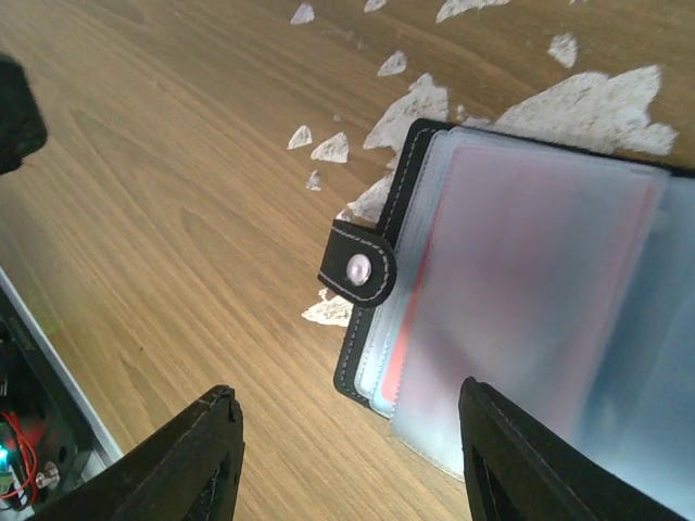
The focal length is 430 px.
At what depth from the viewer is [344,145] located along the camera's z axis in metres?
0.17

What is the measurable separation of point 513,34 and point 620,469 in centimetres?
13.3

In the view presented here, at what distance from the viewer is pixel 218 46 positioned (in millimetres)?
201

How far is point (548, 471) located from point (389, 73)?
14.1 centimetres

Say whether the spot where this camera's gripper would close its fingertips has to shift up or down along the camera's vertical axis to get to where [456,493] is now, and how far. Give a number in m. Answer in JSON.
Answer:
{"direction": "down", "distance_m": 0.045}

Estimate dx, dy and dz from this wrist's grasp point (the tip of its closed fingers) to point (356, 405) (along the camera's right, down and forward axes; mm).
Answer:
(2, 22, 66)

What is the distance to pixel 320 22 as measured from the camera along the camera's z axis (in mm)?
173

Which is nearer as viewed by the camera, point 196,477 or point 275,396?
point 196,477

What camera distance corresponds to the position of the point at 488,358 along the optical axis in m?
0.13

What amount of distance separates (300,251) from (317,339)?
1.44 inches

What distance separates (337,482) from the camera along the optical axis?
166 mm

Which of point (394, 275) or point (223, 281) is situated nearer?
point (394, 275)

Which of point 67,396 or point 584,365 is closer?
point 584,365

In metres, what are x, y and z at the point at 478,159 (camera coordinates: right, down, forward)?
(0.040, -0.032, 0.131)

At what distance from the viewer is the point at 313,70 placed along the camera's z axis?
0.571 ft

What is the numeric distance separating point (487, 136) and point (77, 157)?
0.25 meters

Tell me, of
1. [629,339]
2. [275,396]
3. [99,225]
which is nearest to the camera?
[629,339]

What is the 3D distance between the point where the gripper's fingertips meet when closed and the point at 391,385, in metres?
0.05

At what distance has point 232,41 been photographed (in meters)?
0.20

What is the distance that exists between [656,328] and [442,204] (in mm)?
66

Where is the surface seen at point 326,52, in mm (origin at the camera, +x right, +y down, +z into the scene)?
(-9, -85, 171)

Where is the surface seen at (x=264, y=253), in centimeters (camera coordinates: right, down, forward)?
(-3.7, -0.4, 18.5)

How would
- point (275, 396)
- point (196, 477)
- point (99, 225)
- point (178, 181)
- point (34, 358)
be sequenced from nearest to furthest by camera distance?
point (196, 477) < point (275, 396) < point (178, 181) < point (99, 225) < point (34, 358)

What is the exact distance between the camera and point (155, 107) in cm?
22.3

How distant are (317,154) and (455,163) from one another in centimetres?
6.1

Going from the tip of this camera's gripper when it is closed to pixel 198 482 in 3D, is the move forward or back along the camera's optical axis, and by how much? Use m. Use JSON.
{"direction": "back", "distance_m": 0.022}

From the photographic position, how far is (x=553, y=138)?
0.425ft
